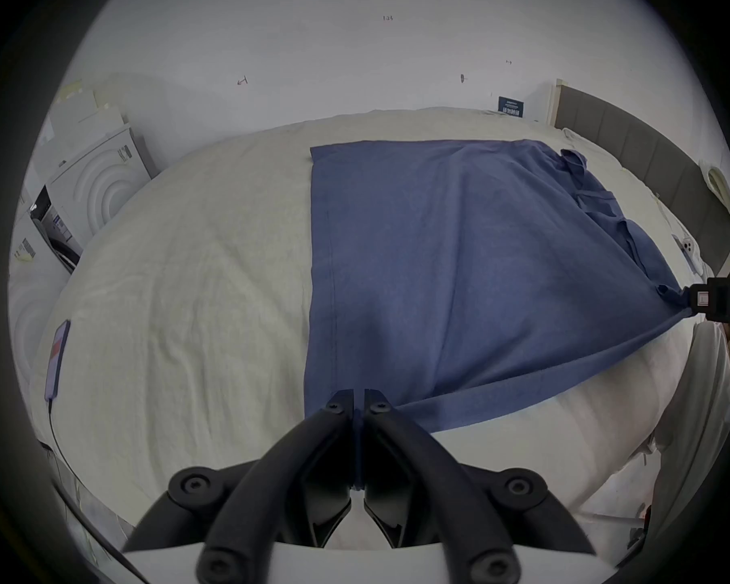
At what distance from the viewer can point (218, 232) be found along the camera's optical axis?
0.834ft

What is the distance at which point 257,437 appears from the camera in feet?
0.387

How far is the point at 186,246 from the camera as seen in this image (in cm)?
24.5

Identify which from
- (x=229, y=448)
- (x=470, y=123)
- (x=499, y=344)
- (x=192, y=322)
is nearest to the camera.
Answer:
(x=229, y=448)

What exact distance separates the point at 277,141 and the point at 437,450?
2.348ft

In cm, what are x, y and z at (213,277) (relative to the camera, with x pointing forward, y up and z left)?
(20.5, 1.5, 15.8)

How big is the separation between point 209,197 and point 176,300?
0.240 metres

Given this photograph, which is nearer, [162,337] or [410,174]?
[162,337]

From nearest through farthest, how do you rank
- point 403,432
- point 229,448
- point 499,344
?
point 403,432 < point 229,448 < point 499,344

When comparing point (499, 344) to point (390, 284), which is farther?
point (390, 284)

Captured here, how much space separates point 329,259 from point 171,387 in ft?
0.601

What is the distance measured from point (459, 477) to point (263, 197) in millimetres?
358

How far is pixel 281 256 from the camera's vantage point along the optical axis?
21.6cm

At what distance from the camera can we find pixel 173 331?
0.167 meters

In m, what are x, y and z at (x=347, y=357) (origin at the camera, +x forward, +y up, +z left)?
(0.149, -0.044, 0.012)

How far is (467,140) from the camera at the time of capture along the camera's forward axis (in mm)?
403

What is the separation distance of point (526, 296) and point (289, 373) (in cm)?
20.2

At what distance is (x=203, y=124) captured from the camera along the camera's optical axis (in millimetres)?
702

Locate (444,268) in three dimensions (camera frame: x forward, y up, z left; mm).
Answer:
(187, 20, -68)

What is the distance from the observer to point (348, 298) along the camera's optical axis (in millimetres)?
177

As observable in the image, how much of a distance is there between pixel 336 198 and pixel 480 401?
26.1 centimetres

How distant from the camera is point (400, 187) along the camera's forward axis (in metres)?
0.273

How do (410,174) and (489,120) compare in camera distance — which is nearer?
(410,174)
